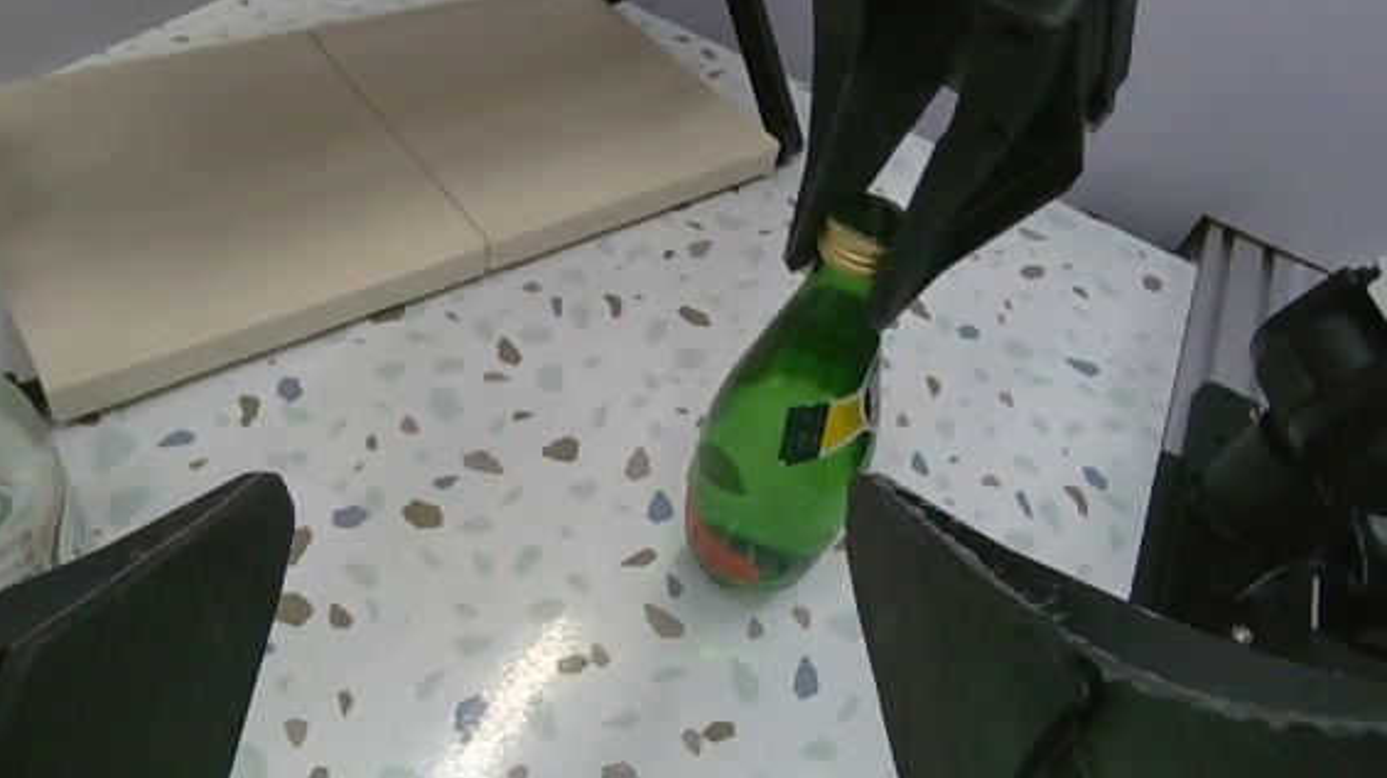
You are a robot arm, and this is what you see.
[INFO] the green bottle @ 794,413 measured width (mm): 54
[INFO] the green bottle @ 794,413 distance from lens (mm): 342
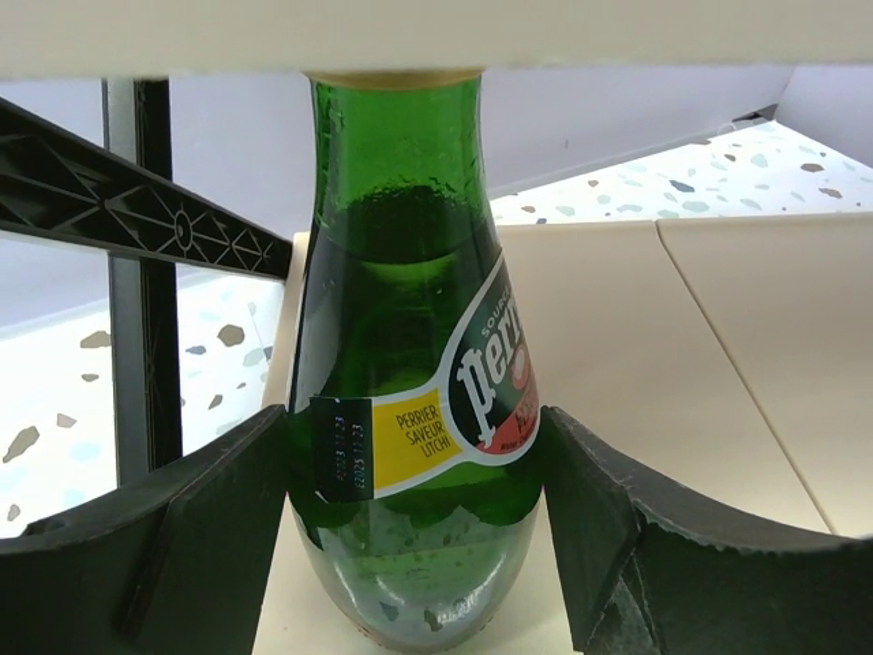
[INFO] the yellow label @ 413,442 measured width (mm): 14
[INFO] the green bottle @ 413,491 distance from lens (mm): 103
